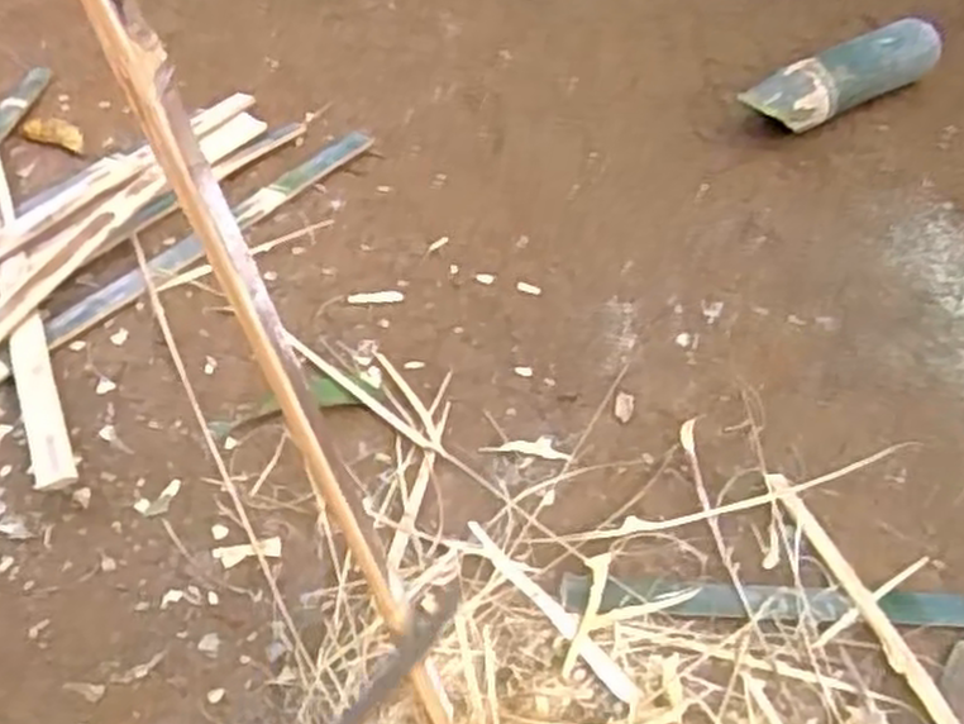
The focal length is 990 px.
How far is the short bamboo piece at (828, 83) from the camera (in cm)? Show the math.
Edges: (754, 112), (937, 30)
Physical size ≈ 24.4 cm
Size in pixels = sqrt((937 - 754)^2 + (112 - 30)^2) = 201 px
Depth = focal length * physical size / size in pixels = 990 * 24.4 / 201 = 120.2 cm
